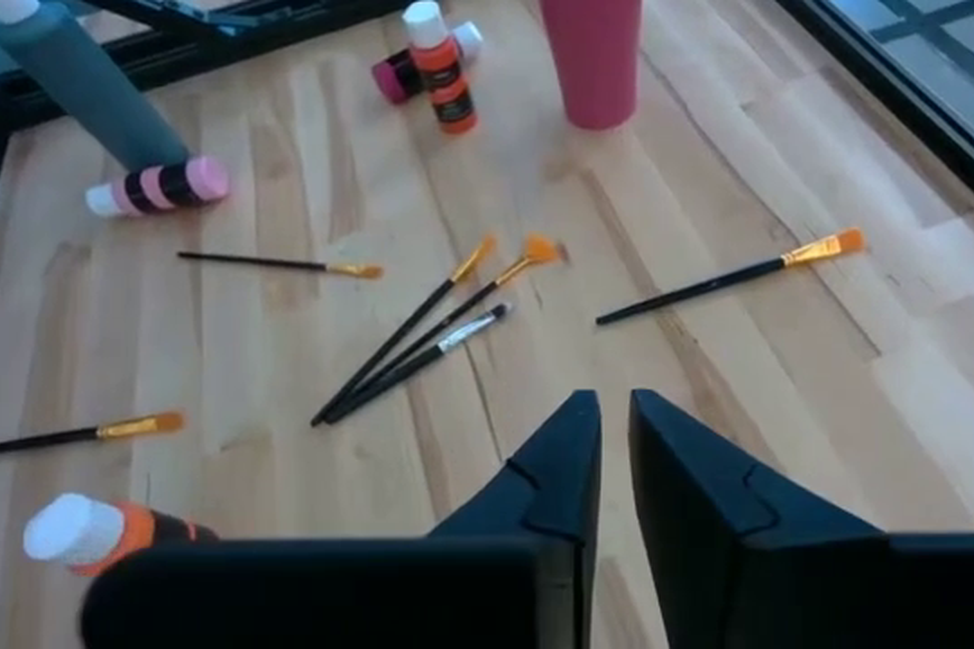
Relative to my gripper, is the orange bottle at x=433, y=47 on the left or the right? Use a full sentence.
For alignment with the orange bottle at x=433, y=47, the direction of travel is left.

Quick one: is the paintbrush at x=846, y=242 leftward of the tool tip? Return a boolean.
False

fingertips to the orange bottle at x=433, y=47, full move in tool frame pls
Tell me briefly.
You'd move 110 mm left, 92 mm up and 374 mm forward.

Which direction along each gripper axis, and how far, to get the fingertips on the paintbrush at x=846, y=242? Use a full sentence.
The gripper should go 172 mm right, 32 mm down and 285 mm forward.

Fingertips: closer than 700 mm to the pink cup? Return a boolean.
True

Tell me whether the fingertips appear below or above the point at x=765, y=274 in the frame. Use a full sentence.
The fingertips appear below the point at x=765, y=274 in the frame.

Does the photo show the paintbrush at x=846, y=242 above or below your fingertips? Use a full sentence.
In the photo, the paintbrush at x=846, y=242 is above the fingertips.

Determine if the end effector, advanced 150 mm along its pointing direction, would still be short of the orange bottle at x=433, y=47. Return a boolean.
True

